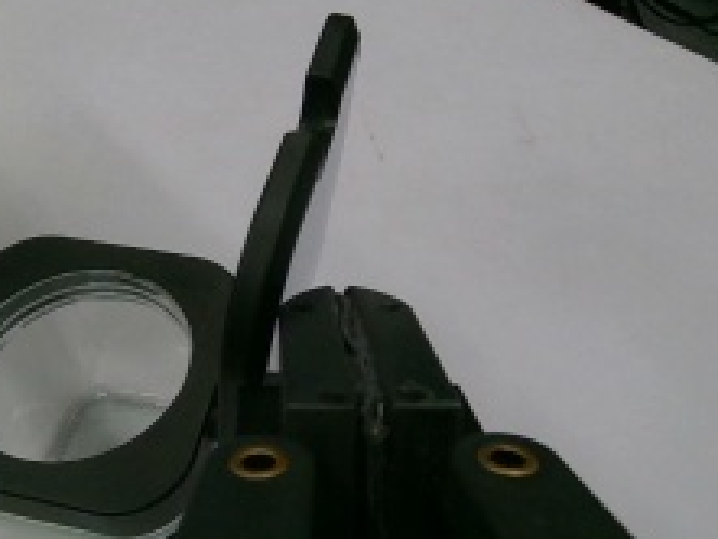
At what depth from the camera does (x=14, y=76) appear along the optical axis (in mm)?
366

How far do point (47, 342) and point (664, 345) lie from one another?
220 millimetres

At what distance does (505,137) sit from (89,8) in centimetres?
25.6

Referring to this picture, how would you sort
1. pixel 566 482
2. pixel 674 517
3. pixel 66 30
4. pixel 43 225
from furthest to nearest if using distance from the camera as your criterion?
pixel 66 30, pixel 43 225, pixel 674 517, pixel 566 482

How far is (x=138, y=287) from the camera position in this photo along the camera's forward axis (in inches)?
7.35

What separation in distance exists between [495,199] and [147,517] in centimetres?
22.4

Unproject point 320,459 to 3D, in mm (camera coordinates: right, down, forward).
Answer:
(-4, 21, 78)

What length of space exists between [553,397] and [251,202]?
150 millimetres

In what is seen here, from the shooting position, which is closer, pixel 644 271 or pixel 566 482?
pixel 566 482

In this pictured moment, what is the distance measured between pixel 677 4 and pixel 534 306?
65.24 inches

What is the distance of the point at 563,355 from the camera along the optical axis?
0.893 feet

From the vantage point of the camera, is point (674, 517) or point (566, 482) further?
point (674, 517)

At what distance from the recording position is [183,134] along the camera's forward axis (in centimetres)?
34.3

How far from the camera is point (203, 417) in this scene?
153mm

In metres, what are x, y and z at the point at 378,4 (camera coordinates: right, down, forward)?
(0.010, -0.156, 0.425)

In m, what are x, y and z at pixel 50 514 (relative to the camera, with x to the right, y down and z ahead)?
(-0.066, 0.053, 0.144)

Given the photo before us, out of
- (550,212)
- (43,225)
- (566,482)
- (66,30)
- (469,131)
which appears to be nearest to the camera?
(566,482)

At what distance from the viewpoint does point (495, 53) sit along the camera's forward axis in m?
0.397

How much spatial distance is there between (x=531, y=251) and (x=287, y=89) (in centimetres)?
15.3

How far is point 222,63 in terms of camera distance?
1.253 ft

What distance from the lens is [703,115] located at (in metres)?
0.370

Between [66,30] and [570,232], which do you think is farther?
[66,30]

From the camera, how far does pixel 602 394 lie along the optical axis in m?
0.262
